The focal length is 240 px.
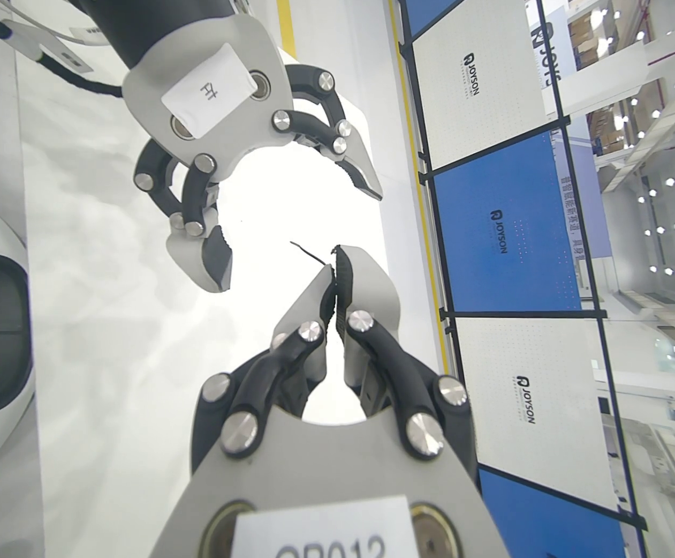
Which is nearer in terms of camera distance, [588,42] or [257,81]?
[257,81]

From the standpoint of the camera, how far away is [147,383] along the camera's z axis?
273 millimetres

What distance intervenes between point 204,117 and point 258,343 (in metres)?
0.296

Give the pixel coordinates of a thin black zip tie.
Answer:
(307, 252)

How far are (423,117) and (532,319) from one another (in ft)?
6.150

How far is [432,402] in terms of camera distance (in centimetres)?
7.1

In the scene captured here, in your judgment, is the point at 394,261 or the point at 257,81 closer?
the point at 257,81

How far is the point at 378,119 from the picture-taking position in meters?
1.656

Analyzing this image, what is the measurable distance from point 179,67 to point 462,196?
2068 mm

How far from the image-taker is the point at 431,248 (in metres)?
1.955

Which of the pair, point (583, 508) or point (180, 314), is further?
point (583, 508)

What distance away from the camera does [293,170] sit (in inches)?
15.42

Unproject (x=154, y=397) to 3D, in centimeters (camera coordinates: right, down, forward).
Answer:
(-19.3, 12.4, 27.7)

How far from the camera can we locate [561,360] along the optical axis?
1402 millimetres

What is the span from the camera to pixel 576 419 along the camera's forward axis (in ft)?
4.461

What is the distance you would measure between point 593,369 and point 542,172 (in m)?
1.216

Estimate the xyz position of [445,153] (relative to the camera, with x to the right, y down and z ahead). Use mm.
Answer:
(922, -1074, 1897)

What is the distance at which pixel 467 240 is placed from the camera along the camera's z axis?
1.776m
